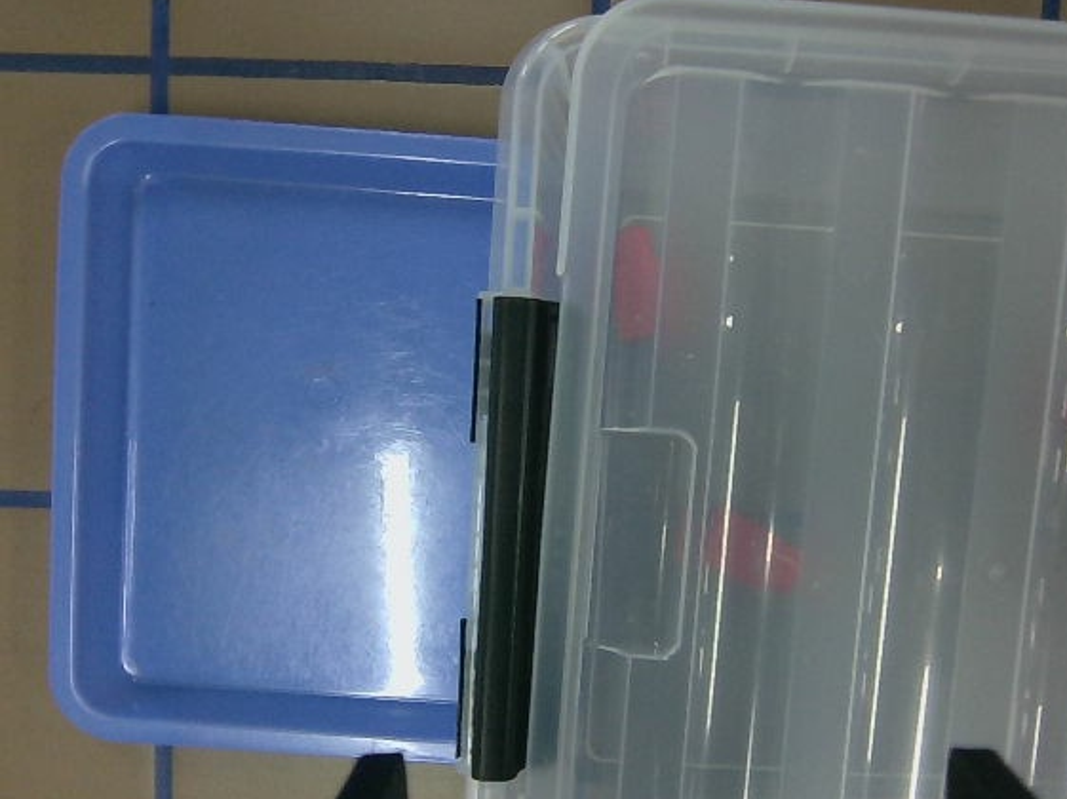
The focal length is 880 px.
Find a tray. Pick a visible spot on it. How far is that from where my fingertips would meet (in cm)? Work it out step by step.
Where the fingertips would meet: pixel (681, 759), depth ≈ 16.0 cm
Tray: pixel (286, 459), depth ≈ 49.0 cm
Forward = object depth - fingertip depth = 49.0 - 16.0 = 33.0 cm
Right of the fingertips ≈ -19.6 cm
Down from the fingertips ≈ -4.7 cm
Distance = √(forward² + right² + down²) = √(33.0² + (-19.6)² + (-4.7)²) = 38.7 cm
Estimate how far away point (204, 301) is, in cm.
48.4
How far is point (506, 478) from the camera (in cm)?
31.9
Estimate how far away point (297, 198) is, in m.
0.48
